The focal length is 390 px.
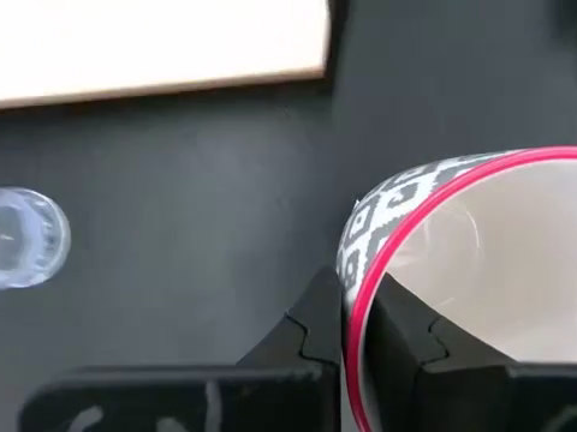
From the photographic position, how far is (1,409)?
269mm

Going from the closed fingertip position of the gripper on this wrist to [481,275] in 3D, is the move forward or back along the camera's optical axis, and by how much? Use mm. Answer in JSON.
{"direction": "forward", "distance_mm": 22}

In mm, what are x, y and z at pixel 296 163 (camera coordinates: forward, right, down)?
(280, 6, -37)

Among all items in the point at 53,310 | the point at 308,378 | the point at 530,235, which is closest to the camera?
the point at 308,378

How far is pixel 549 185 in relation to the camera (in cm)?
10.0

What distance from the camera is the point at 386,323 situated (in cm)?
7.4

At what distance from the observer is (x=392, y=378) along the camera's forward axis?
70mm

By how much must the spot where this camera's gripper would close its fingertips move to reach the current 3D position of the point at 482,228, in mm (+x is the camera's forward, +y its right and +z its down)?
(17, 47, -16)

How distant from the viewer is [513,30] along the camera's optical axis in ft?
0.929

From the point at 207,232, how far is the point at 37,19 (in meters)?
0.160

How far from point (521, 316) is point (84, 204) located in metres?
0.273

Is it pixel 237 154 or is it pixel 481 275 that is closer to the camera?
pixel 481 275

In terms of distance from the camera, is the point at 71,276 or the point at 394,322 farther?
the point at 71,276

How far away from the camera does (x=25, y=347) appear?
273 millimetres

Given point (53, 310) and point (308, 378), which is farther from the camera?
point (53, 310)

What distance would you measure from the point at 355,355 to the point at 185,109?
244mm

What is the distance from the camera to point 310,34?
0.767 feet

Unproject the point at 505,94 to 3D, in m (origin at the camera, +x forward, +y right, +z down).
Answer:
(0.281, 0.163, -0.092)

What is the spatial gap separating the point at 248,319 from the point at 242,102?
15.4 centimetres

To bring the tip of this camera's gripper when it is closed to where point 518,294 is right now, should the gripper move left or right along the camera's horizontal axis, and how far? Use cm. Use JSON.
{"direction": "right", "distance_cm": 5.8}

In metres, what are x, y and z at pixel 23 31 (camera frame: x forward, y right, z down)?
(0.236, -0.153, -0.107)

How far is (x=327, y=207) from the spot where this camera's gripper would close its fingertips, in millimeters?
172

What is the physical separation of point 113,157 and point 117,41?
8.0 cm

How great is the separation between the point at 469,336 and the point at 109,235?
10.37 inches

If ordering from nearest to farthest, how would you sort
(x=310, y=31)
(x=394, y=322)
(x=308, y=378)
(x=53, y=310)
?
(x=308, y=378)
(x=394, y=322)
(x=310, y=31)
(x=53, y=310)

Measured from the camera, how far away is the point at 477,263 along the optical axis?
0.427ft

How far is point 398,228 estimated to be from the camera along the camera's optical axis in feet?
0.260
